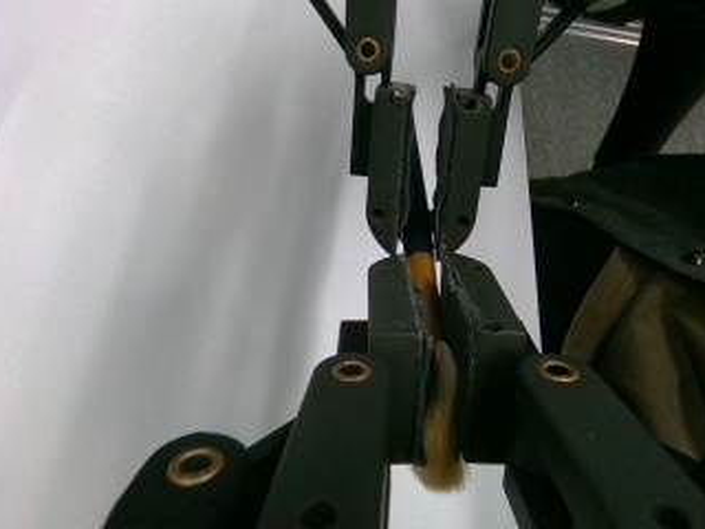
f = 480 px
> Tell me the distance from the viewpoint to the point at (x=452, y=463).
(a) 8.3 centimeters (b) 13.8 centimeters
(a)
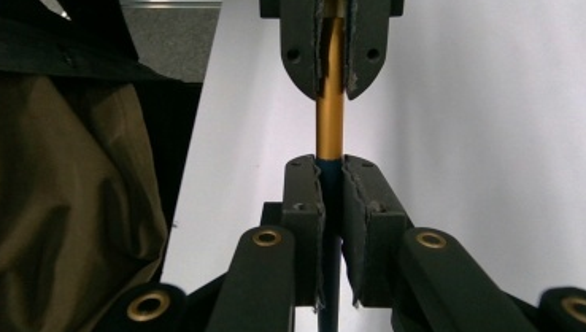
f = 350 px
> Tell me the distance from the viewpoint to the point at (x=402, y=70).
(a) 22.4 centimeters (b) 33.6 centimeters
(a)
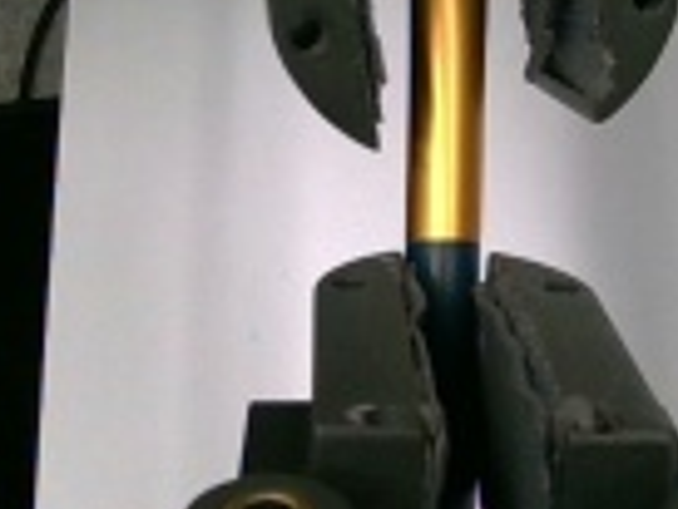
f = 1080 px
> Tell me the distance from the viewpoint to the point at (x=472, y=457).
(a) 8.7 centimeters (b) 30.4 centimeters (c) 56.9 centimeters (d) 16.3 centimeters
(a)
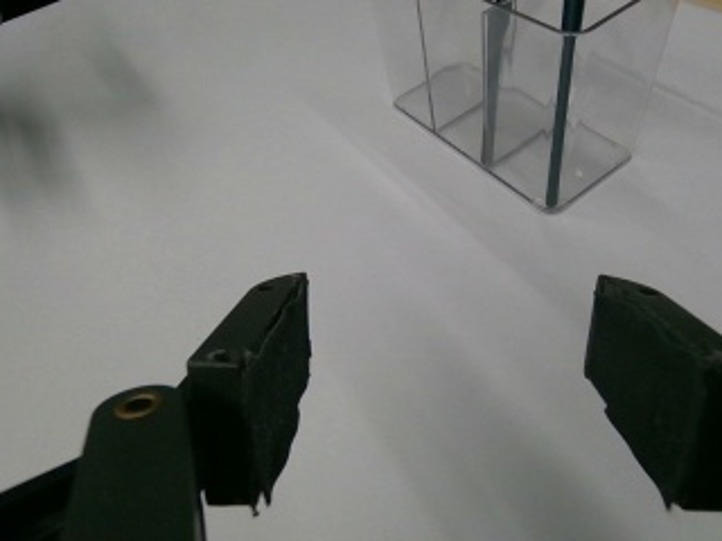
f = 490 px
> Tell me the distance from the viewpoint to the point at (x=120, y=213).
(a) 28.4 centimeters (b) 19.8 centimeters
(a)
